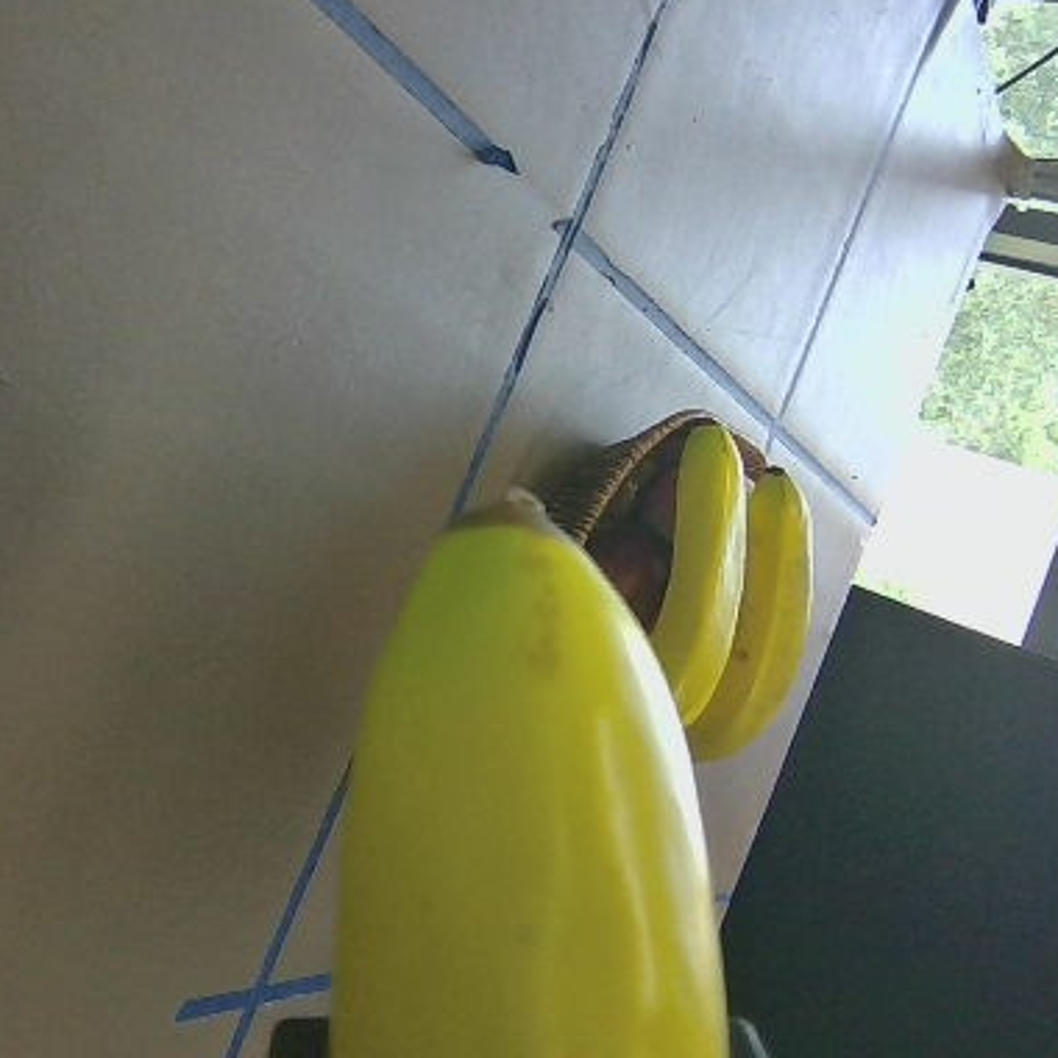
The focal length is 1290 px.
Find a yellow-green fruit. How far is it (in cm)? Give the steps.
Pixel: (758, 680)
Edges: (729, 755), (798, 494)
Span in the image = √((798 - 729)² + (755 - 494)²) = 270 px
Physical span ≈ 15.2 cm
Distance from the camera = focal length × physical span / span in the image = 1290 × 15.2 / 270 = 72.6 cm
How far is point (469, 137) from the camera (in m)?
0.547
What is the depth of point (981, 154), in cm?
123.3
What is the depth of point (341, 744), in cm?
60.4
